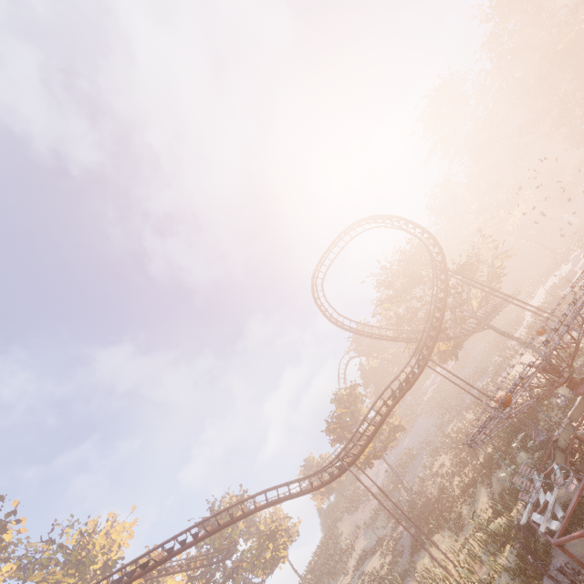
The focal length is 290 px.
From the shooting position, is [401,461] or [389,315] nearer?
[389,315]

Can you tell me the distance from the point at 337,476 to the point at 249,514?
7054 mm

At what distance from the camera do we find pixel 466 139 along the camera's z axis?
7062cm

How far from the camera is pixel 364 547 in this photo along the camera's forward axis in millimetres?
41281

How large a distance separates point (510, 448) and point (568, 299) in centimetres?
2319

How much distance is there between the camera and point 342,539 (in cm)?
4778

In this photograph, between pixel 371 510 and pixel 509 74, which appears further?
pixel 509 74

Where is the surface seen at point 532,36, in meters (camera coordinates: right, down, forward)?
(41.20, -43.86, 50.03)

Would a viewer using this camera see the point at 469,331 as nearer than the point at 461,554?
No

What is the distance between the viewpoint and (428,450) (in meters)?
45.5

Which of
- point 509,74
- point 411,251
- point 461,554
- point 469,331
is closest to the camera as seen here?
point 461,554

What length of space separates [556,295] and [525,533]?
3646 cm

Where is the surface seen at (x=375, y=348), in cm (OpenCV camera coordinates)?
(2198, 1477, 7688)

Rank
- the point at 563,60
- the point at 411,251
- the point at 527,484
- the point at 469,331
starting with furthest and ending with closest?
the point at 563,60 → the point at 411,251 → the point at 469,331 → the point at 527,484

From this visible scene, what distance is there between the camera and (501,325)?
60.5 metres

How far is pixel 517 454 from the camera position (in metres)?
21.6

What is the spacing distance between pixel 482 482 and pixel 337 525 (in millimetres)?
45639

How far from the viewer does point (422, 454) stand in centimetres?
4650

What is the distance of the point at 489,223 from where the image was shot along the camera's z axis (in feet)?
176

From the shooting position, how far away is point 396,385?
70.4m

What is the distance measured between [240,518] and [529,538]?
17.7m

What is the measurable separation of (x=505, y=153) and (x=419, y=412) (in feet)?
193

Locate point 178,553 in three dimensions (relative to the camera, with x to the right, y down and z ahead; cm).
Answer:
(-792, 1823, 2036)
